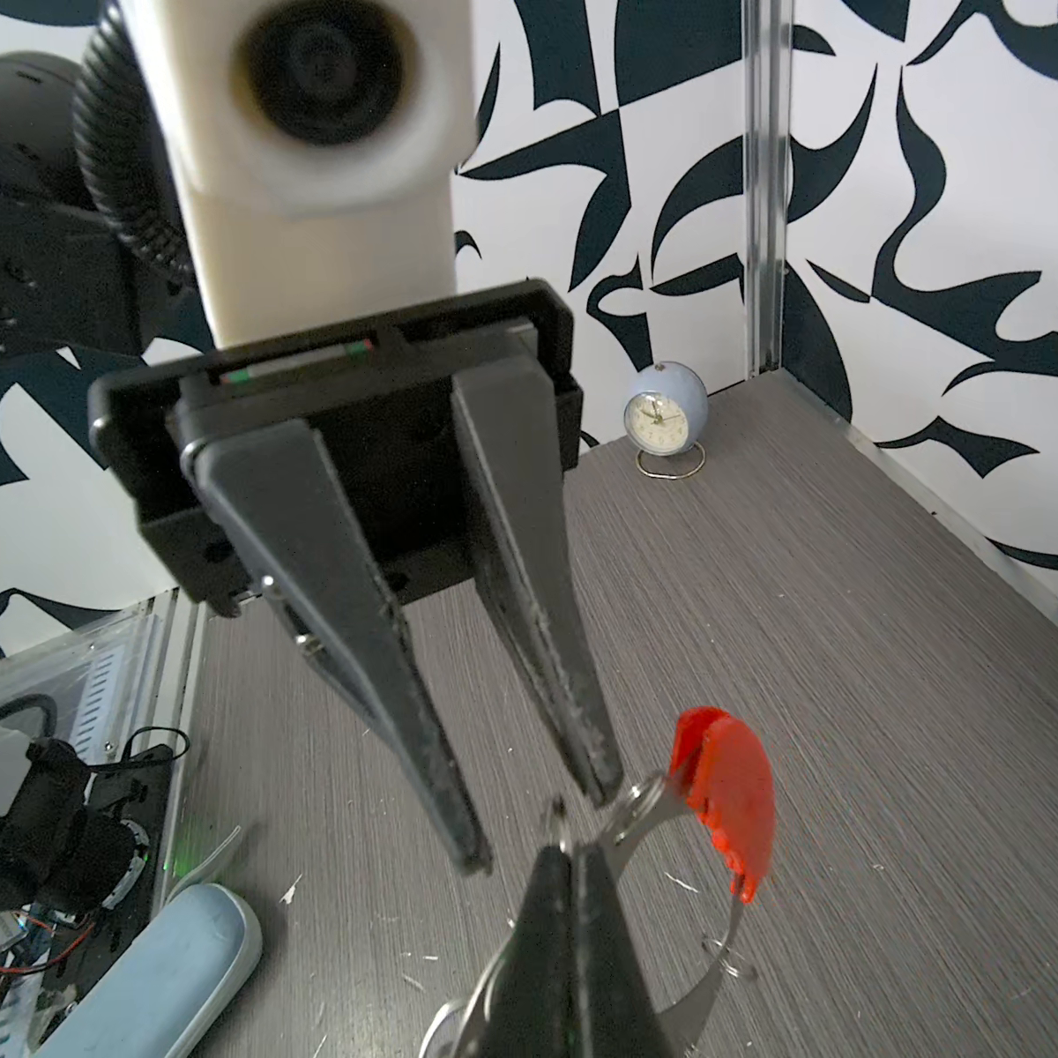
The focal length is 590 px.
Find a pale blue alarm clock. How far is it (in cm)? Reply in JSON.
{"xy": [666, 413], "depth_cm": 59.8}
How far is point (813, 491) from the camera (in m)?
0.583
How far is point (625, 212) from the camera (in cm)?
61.7
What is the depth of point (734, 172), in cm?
63.0
